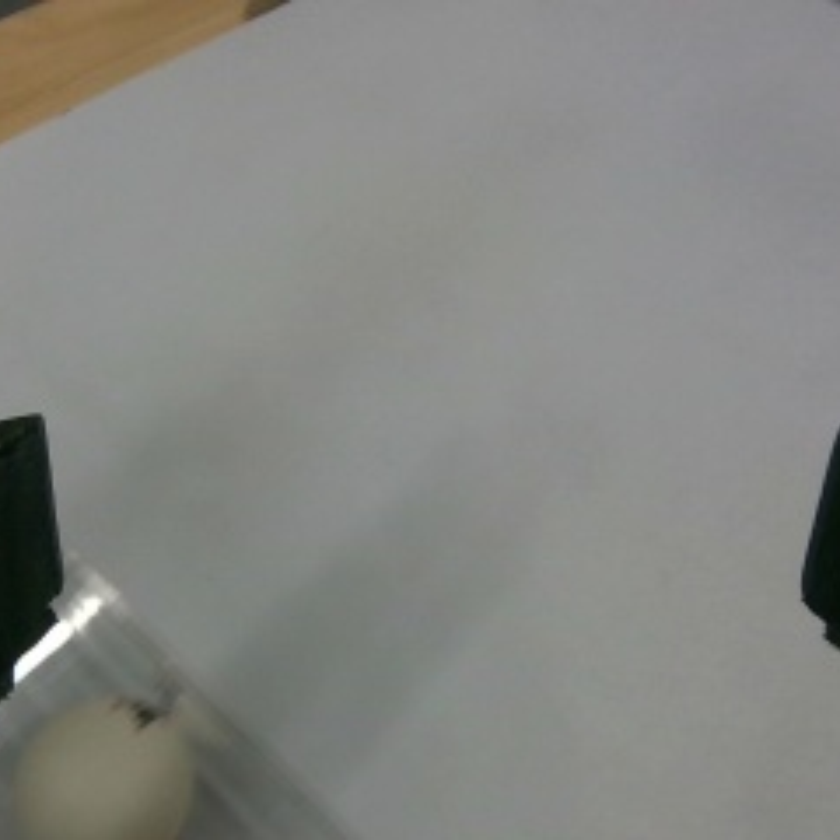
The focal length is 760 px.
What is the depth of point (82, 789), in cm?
16.5
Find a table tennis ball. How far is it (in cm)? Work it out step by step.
Location: (106, 778)
Edge pixels: (19, 770), (190, 770)
Apparent span = 190 - 19 = 171 px
Actual span ≈ 3.8 cm
Depth = focal length * actual span / apparent span = 760 * 3.8 / 171 = 16.9 cm
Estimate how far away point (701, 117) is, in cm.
37.8
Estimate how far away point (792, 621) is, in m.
0.246
